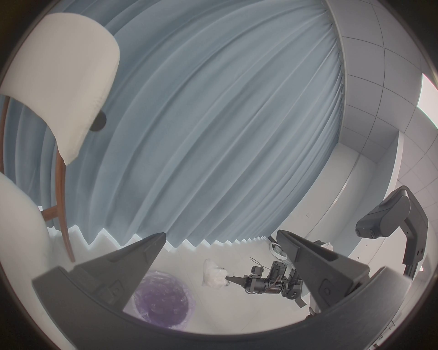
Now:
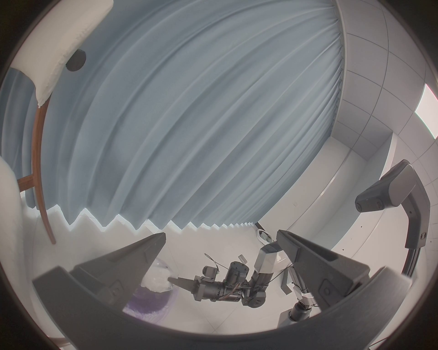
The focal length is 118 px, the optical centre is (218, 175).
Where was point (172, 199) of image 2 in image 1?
[187, 219]
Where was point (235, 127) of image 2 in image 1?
[245, 150]
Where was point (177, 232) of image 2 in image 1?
[191, 250]
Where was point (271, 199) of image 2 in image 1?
[283, 211]
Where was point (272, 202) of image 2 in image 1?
[285, 214]
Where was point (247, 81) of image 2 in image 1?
[253, 106]
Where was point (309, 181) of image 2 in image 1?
[321, 190]
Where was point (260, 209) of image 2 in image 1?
[272, 222]
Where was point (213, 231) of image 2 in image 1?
[226, 247]
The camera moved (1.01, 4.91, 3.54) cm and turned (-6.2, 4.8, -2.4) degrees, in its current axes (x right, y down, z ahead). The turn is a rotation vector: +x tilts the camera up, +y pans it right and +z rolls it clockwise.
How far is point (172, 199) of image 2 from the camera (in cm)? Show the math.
Same point in image 1: (187, 219)
Lens distortion: small
With the camera's turn undone = (187, 219) rotated by (6.2, -4.8, 2.4) degrees = (176, 204)
Disparity in y = 204 - 199 = 5 px, too small to triangulate
Estimated depth ≈ 67.4 cm
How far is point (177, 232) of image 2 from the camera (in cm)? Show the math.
Same point in image 1: (191, 250)
Lens distortion: too large to triangulate
Estimated depth ≈ 89.3 cm
